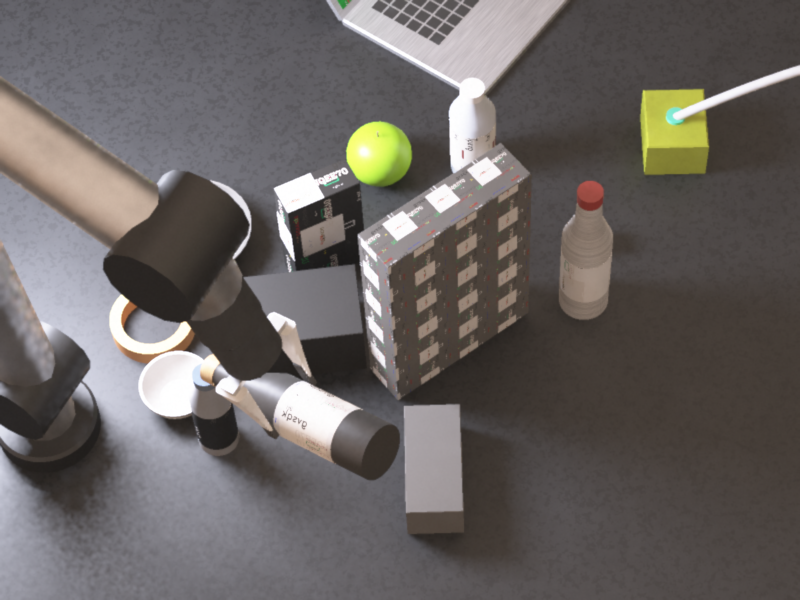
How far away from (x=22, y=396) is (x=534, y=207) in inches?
27.59

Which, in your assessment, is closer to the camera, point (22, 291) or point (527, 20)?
point (22, 291)

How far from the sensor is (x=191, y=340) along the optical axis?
2669 mm

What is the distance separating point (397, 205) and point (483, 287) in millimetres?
262

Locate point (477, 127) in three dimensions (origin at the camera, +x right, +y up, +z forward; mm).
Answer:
(95, 211, 2681)

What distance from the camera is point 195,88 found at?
113.12 inches

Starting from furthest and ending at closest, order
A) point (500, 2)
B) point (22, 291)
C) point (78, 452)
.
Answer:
point (500, 2) > point (78, 452) > point (22, 291)

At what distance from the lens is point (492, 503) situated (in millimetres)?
2540

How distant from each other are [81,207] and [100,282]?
772 mm

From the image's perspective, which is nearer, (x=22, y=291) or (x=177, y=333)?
(x=22, y=291)

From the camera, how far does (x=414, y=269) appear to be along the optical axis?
2.407 metres

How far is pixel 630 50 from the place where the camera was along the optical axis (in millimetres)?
2880

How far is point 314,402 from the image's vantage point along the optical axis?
85.66 inches

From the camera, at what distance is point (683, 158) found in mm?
2743

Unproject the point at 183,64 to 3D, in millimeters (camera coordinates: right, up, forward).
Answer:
(-286, 311, 2895)

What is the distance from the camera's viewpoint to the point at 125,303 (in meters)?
2.674

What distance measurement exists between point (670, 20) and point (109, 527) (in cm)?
100.9
